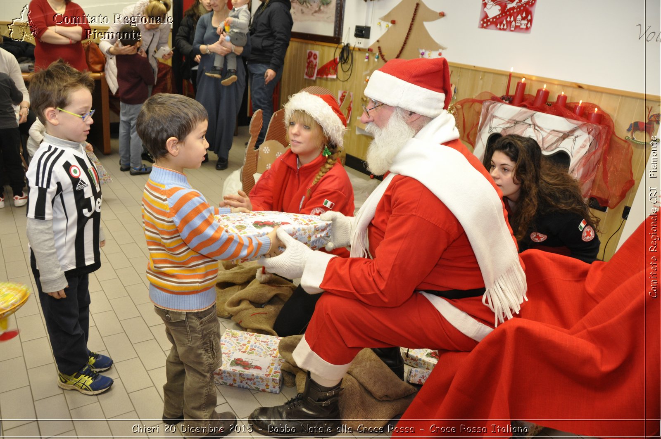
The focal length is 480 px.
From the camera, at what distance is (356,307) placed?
5.69 feet

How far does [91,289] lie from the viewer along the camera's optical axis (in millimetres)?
2783

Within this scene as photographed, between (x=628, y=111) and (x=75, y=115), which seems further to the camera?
(x=628, y=111)

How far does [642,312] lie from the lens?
1417 millimetres

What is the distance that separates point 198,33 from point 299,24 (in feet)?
5.31

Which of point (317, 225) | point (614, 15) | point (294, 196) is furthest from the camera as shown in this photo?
point (614, 15)

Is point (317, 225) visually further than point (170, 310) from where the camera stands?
Yes

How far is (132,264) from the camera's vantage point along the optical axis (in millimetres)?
3098

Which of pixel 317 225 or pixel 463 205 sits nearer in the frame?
pixel 463 205

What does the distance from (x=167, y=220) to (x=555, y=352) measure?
1289 mm

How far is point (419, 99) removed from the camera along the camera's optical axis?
1.79m

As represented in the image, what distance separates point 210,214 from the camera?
1.60m

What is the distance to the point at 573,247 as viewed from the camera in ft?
7.85

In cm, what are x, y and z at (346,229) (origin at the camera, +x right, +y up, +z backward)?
(7, -5, -218)

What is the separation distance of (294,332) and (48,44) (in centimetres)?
365

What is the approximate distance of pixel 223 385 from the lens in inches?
85.4

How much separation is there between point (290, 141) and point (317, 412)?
1.32 meters

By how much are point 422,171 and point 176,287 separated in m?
0.93

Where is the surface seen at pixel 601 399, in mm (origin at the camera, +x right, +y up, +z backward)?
(828, -549, -1472)

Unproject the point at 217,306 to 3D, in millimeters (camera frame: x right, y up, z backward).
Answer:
(-631, -485, -2682)

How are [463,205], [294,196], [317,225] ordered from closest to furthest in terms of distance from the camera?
1. [463,205]
2. [317,225]
3. [294,196]

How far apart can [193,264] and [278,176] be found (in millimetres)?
1117

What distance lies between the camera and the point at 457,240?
5.56 ft
